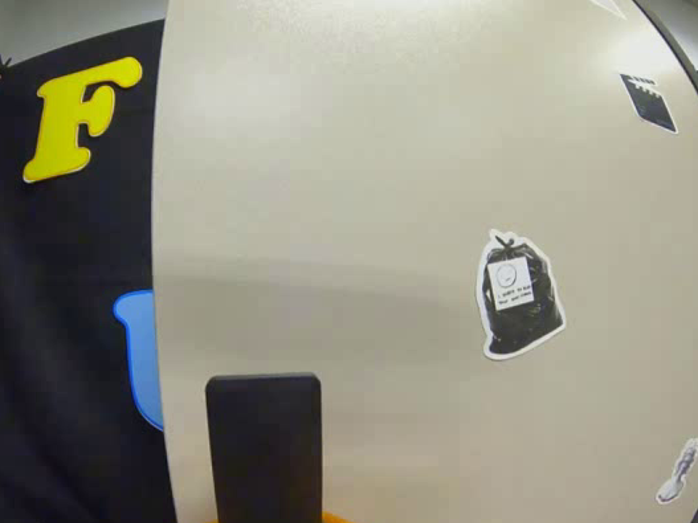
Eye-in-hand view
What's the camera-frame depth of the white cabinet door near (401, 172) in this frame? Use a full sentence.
The camera is separated from the white cabinet door near (401, 172) by 20 cm.
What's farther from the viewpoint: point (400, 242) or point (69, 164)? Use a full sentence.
Between point (69, 164) and point (400, 242), the one that lies farther from the camera is point (69, 164).
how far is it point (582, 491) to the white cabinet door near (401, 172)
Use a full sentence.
Taking depth into account, point (582, 491) and the white cabinet door near (401, 172) are 22 cm apart.
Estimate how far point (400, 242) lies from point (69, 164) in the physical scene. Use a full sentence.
The Euclidean distance from point (69, 164) to point (400, 242) measures 81 cm.
